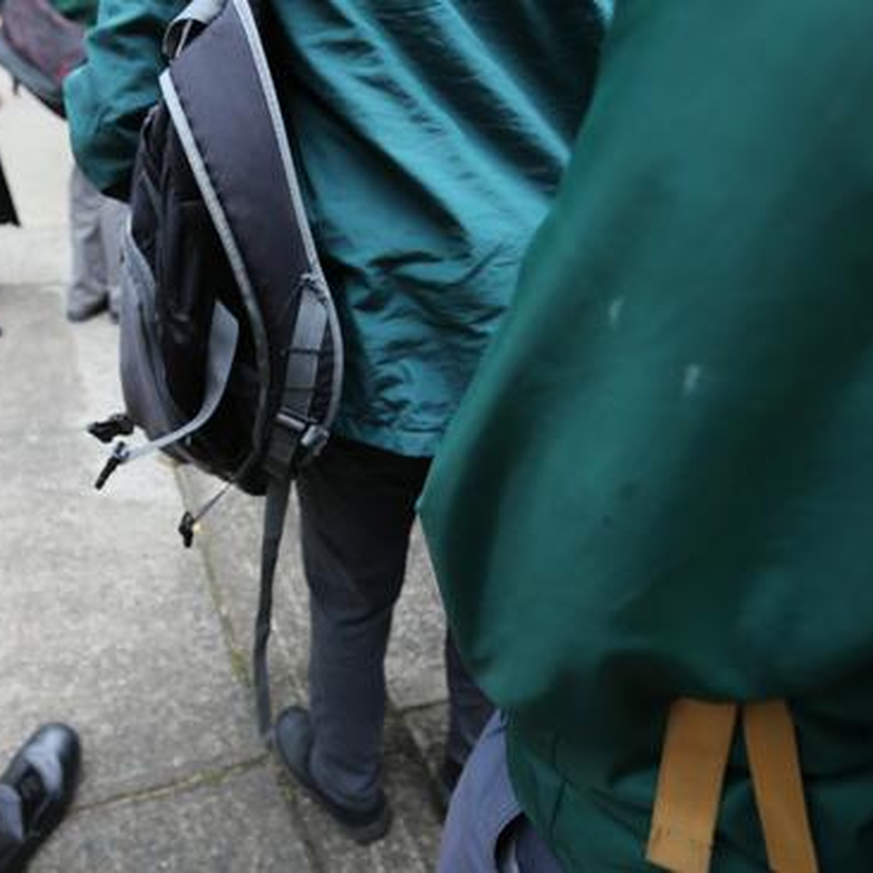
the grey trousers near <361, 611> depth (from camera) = 159 cm
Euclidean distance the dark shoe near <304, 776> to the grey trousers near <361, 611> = 40 cm
